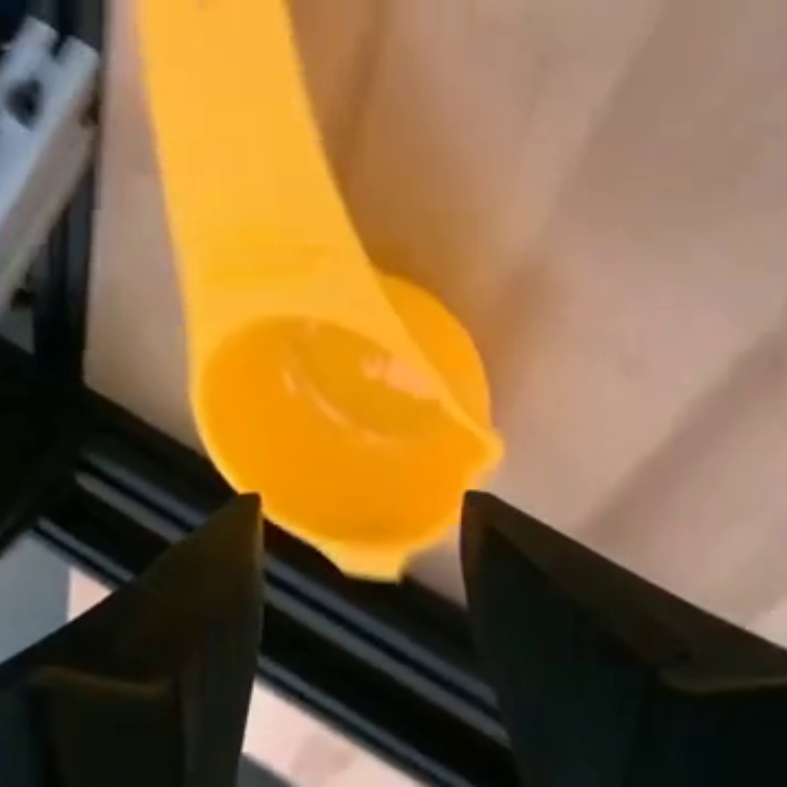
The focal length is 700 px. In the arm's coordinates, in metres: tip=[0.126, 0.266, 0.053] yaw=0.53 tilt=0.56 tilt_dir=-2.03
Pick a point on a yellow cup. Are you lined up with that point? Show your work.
Yellow cup: at (339, 383)
Spot straight below the gripper: (484, 329)
Gap right in the image ≈ -0.030 m
Gap up in the image ≈ -0.020 m
Image right, in the arm's axes = (cos(yaw), sin(yaw)) = (cos(0.53), sin(0.53)) = (0.863, 0.506)
Image up, in the arm's axes = (-sin(yaw), cos(yaw)) = (-0.506, 0.863)
Move = gap right * image right + gap up * image up = -0.030 * (0.863, 0.506) + (-0.020) * (-0.506, 0.863) = (-0.016, -0.032) m
New position = tip + move = (0.126, 0.266) + (-0.016, -0.032) = (0.110, 0.234) m
Length of the move = sqrt((-0.016)^2 + (-0.032)^2) = 0.036 m
Lined up (within 0.02 m)? 0.036 >= 0.02, so no
